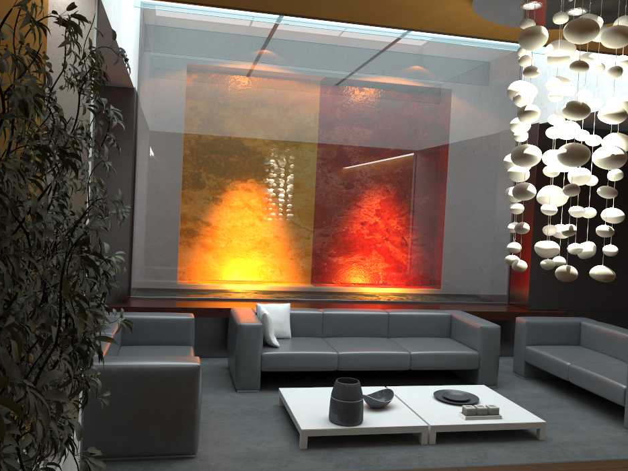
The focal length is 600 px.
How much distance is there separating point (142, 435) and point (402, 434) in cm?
204

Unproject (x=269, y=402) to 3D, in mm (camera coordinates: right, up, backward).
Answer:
(-399, -1512, -5416)

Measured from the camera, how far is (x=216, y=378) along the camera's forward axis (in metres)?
6.08

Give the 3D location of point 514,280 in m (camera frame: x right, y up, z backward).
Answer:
(2.70, -0.61, -8.07)

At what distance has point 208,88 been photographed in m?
7.16

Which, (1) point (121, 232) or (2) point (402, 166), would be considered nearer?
(1) point (121, 232)

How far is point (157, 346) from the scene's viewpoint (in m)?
5.65

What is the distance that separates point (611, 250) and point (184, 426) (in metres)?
2.90

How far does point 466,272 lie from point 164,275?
395 cm

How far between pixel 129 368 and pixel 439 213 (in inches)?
197

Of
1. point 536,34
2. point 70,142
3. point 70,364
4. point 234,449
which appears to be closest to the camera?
point 70,364

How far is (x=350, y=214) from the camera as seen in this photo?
7641mm

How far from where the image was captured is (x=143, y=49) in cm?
697

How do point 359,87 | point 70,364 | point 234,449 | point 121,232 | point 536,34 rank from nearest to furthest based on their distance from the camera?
point 70,364
point 536,34
point 234,449
point 121,232
point 359,87

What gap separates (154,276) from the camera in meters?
7.13

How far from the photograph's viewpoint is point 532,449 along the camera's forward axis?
4.64 metres

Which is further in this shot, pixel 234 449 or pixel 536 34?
pixel 234 449

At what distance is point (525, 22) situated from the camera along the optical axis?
125 inches

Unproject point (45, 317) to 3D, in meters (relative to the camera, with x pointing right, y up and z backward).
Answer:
(-0.86, -0.26, -1.89)

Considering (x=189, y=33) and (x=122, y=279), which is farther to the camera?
(x=189, y=33)

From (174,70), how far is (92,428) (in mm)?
4485

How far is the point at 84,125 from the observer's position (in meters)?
3.43

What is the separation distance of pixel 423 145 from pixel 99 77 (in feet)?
18.7
